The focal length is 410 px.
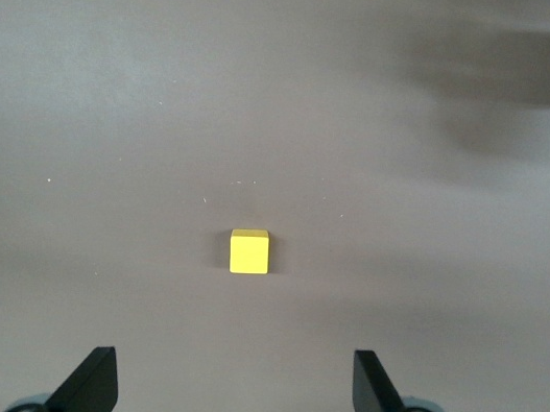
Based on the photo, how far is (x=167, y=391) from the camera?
60.8 centimetres

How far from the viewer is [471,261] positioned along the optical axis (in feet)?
1.92

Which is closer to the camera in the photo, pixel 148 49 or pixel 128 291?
pixel 148 49

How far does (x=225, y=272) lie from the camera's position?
58.2 cm

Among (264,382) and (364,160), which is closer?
(364,160)

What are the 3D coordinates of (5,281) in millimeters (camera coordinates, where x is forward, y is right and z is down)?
(578, -396, 111)

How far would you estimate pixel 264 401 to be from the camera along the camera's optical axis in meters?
0.61

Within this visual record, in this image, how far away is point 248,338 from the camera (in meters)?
0.60

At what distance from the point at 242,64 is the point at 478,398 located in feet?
2.00

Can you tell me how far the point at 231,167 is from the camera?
561mm

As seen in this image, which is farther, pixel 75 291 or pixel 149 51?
pixel 75 291

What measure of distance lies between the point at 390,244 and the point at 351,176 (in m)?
0.11

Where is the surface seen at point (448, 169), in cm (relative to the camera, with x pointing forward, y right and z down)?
(56.6, 24.1, -5.1)

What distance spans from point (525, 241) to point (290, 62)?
1.376ft

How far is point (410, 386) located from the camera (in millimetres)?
614

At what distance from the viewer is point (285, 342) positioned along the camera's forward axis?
60.0cm

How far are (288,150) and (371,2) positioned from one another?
0.722 feet

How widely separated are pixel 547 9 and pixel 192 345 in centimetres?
67.3

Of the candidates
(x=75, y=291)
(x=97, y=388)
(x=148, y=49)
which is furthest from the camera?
(x=75, y=291)

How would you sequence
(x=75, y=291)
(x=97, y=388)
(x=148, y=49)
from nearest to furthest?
(x=97, y=388) → (x=148, y=49) → (x=75, y=291)

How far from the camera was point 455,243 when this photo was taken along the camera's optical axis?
1.910ft

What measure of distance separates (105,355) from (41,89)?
0.52 metres

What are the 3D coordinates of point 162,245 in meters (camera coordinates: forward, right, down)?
(0.575, -0.162, 0.057)
